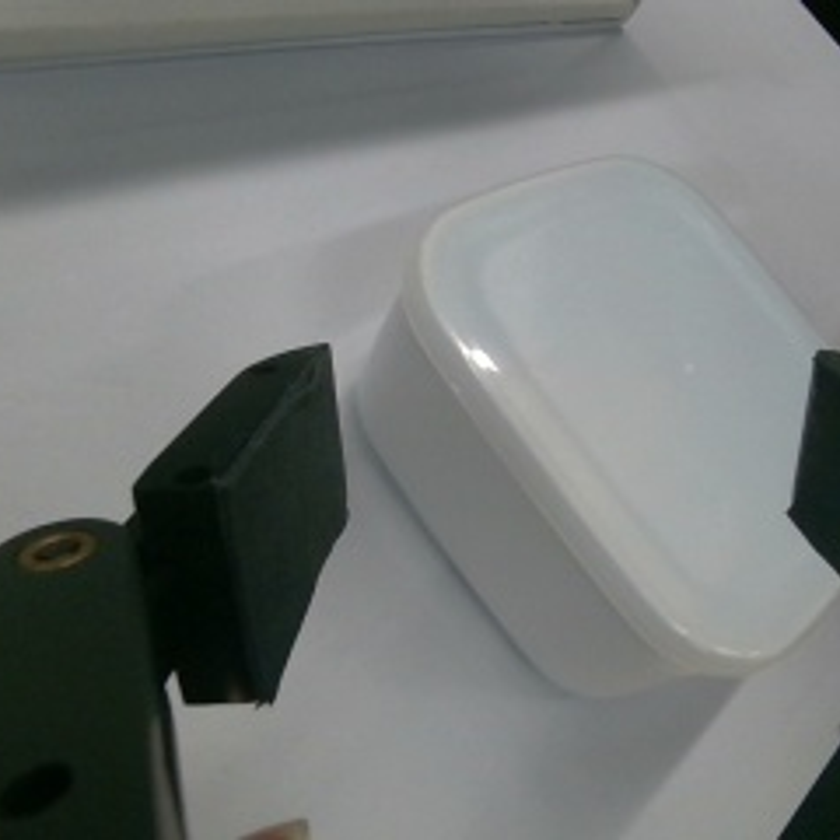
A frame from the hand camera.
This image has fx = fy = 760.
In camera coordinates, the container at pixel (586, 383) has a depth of 6.5 in.
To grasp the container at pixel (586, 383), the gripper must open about 4.6 in.
